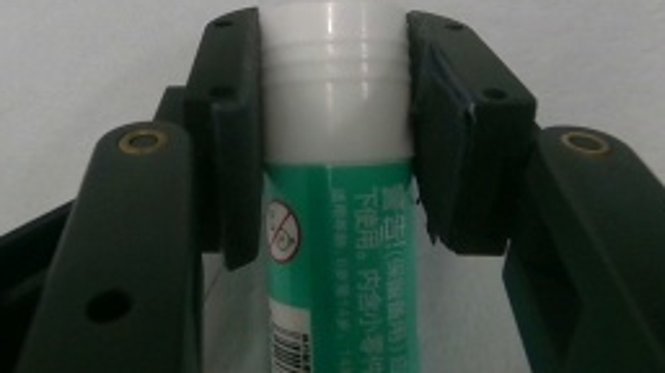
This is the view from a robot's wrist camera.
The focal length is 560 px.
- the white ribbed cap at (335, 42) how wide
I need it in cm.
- Approximately 2.2 centimetres
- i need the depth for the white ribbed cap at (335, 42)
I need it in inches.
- Approximately 3.2 inches
